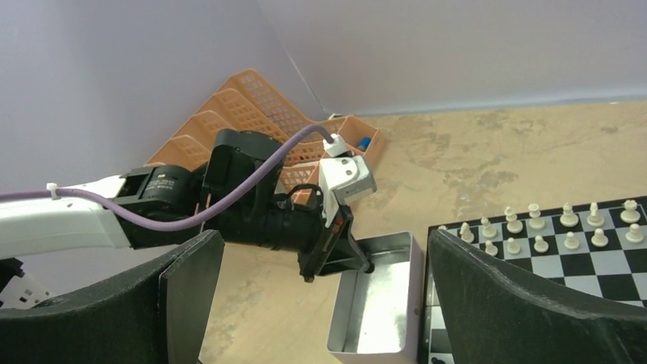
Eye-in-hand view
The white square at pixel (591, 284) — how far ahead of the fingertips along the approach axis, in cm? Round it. 9
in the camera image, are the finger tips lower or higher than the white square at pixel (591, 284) Higher.
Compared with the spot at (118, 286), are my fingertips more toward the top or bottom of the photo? Top.
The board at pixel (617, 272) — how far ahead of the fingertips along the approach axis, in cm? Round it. 10
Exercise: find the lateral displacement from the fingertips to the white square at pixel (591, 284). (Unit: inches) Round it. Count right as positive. +12
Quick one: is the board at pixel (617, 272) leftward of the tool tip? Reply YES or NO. NO.
